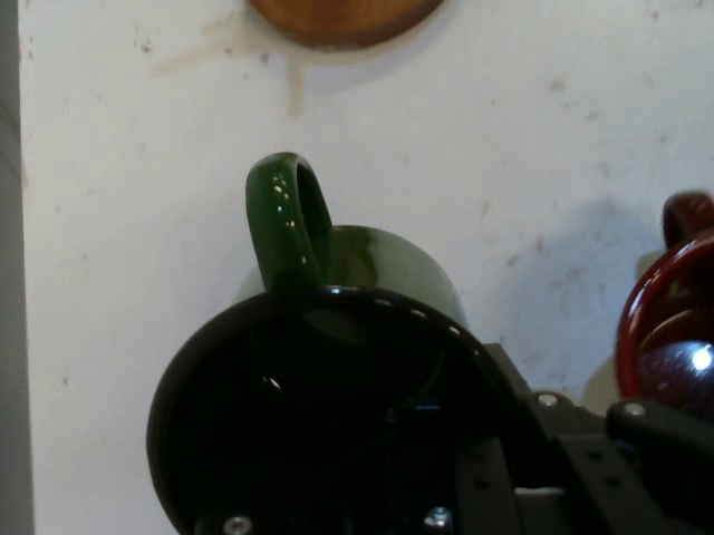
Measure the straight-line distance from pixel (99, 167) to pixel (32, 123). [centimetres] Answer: 7 cm
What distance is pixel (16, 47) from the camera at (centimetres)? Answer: 50 cm
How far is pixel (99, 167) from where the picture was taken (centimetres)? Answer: 44 cm
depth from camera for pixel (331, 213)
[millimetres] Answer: 381 mm
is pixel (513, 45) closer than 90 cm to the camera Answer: yes
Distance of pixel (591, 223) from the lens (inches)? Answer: 13 in
